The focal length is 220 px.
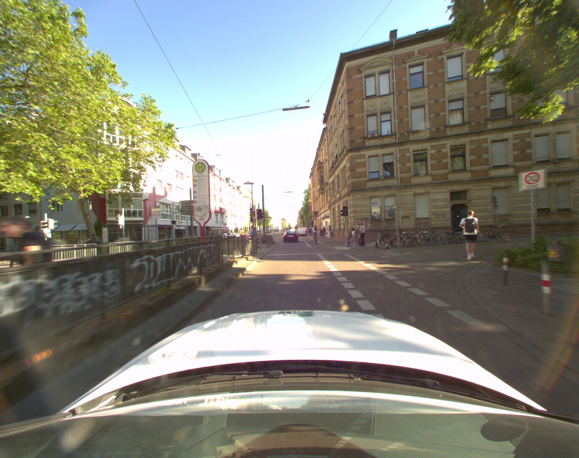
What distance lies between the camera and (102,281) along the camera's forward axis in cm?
276

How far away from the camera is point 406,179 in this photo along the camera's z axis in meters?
18.6

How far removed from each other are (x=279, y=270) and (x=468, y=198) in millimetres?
18086

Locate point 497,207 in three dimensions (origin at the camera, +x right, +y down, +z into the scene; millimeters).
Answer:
(13778, -1330, 14651)

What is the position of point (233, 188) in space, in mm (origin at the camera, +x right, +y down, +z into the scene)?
(-19195, -12486, 69591)

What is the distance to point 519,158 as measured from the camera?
1645 cm

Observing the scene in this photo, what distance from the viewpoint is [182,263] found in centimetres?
474

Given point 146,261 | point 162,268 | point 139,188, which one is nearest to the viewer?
point 146,261

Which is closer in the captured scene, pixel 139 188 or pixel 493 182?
pixel 493 182

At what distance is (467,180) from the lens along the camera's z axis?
56.5ft

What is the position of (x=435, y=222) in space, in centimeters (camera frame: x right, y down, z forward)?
(1182, -39, 1802)

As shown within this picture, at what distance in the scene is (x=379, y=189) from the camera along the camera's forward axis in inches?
754

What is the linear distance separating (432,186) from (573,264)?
13.8 m

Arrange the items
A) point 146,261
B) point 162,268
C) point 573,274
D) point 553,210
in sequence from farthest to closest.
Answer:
point 553,210, point 573,274, point 162,268, point 146,261

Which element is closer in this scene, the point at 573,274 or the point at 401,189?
the point at 573,274

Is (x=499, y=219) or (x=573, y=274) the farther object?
(x=499, y=219)

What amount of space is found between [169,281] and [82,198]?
3224cm

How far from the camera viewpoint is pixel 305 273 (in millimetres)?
7094

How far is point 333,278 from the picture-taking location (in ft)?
20.9

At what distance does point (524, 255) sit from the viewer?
6707mm

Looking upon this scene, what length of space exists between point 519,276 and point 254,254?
10.5 meters

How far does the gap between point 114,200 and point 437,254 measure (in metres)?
30.6

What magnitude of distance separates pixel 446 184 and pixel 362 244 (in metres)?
8.82
